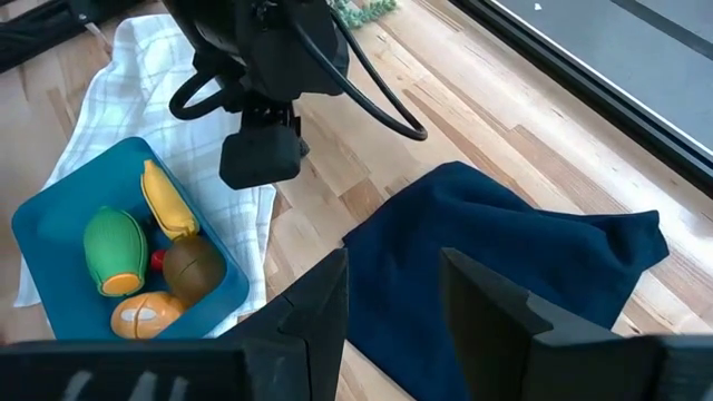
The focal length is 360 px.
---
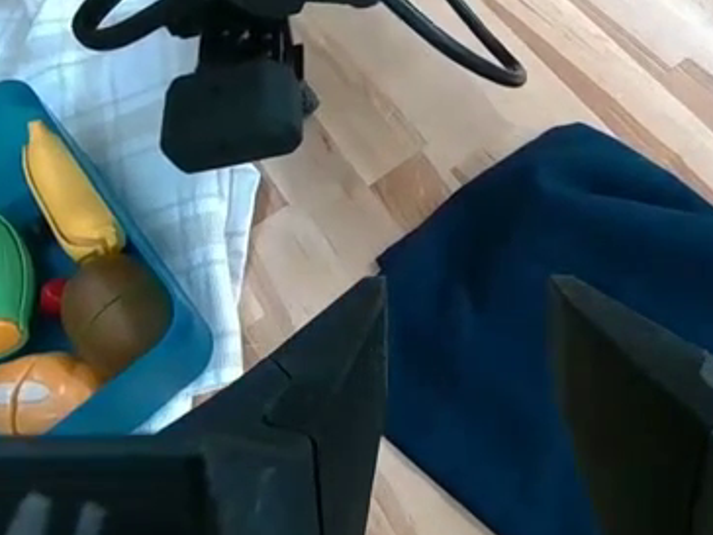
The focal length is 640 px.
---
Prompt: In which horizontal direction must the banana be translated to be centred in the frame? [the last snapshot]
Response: right

